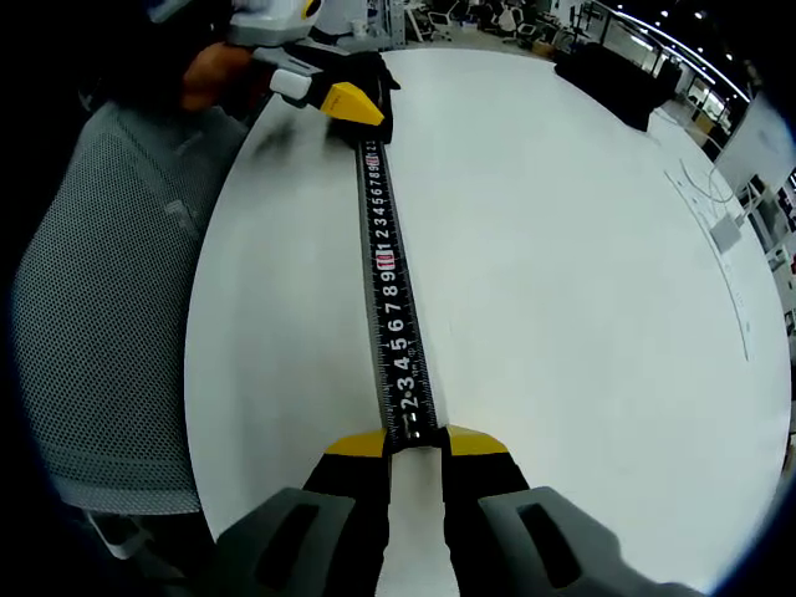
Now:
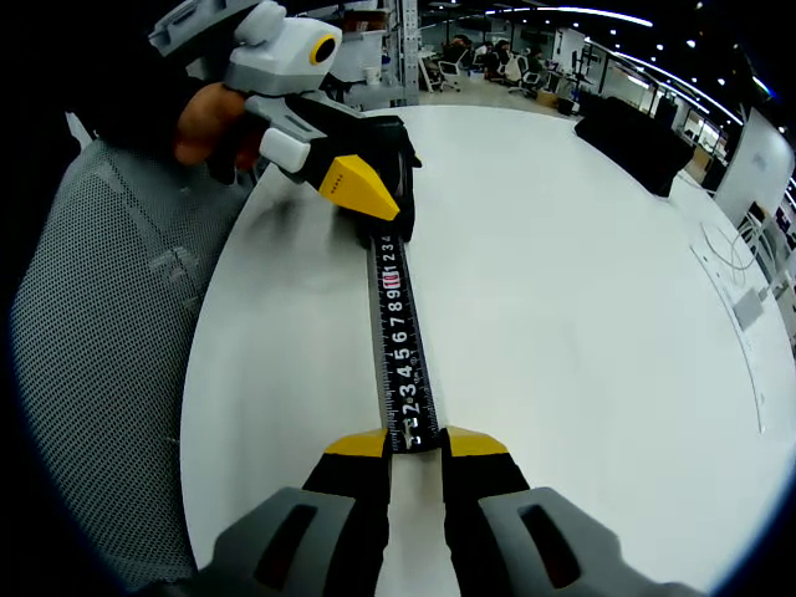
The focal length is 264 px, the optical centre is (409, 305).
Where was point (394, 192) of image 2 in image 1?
[377, 104]
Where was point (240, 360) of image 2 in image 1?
[247, 244]
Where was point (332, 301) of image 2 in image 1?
[327, 189]
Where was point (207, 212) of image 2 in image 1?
[212, 147]
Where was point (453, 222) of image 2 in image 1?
[429, 131]
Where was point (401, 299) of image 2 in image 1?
[382, 177]
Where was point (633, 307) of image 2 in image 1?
[597, 201]
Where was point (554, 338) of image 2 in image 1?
[515, 210]
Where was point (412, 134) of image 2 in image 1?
[396, 73]
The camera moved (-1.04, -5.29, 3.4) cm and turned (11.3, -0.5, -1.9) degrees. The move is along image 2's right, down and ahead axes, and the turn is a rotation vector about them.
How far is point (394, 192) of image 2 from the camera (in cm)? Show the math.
Same point in image 1: (377, 104)
Lens distortion: too large to triangulate
Estimated depth ≈ 16.2 cm
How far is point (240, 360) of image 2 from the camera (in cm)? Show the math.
Same point in image 1: (247, 244)
Lens distortion: too large to triangulate
Estimated depth ≈ 14.8 cm
